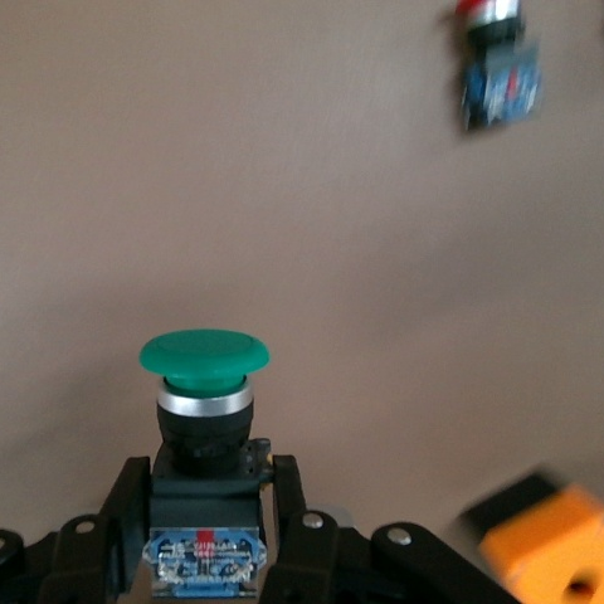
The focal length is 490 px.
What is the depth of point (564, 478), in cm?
36.1
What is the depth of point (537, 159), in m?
0.321
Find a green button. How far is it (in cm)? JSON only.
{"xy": [206, 364], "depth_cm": 14.1}
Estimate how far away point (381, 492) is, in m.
0.356
